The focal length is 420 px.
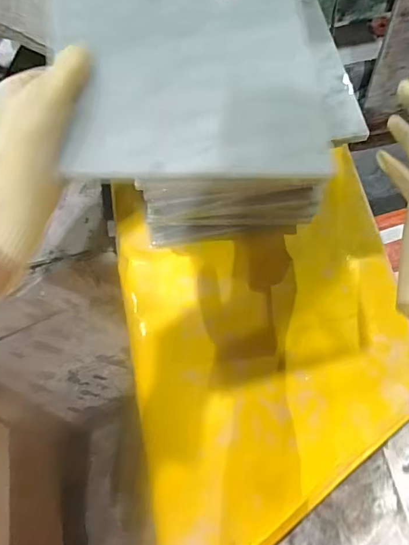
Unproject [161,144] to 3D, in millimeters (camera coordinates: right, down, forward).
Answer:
(-30, -89, 293)

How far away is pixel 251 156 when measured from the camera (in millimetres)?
308

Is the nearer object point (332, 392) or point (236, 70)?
point (236, 70)

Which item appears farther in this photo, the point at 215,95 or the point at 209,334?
the point at 209,334

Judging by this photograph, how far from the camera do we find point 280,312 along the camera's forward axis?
0.498 meters

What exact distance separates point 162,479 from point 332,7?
93.5 centimetres

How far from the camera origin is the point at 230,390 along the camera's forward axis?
0.465 meters

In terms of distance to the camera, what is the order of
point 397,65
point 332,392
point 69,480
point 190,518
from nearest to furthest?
1. point 190,518
2. point 332,392
3. point 69,480
4. point 397,65

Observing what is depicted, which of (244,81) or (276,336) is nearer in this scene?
(244,81)

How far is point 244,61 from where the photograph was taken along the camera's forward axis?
12.90 inches

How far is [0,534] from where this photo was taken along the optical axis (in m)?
0.774

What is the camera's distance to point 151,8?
0.319 m

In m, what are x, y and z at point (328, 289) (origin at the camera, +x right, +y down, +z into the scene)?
(0.146, 0.021, 0.506)

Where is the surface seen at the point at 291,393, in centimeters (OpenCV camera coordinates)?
(9.3, 13.2, 46.1)

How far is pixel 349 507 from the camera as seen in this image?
0.415 meters

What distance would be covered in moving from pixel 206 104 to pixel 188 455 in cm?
33.5

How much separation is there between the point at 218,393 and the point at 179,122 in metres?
0.290

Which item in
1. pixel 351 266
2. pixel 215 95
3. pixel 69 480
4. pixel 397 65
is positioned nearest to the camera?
pixel 215 95

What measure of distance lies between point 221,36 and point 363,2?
43.30 inches

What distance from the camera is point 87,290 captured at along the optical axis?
2.197ft

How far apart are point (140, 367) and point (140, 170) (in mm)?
261

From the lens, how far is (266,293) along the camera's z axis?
506 millimetres
